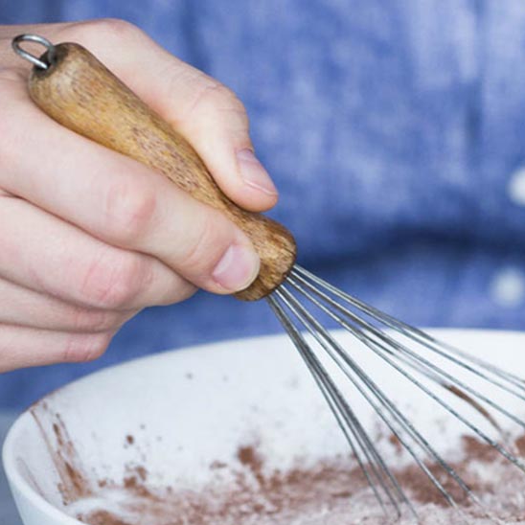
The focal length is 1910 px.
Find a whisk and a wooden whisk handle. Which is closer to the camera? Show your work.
Whisk: pixel (325, 306), depth ~ 63.5 cm
Wooden whisk handle: pixel (146, 143), depth ~ 55.2 cm
Comparison: 55.2 < 63.5
Closer: wooden whisk handle
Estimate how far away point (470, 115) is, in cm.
86.8
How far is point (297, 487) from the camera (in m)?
0.730
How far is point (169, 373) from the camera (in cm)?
71.7
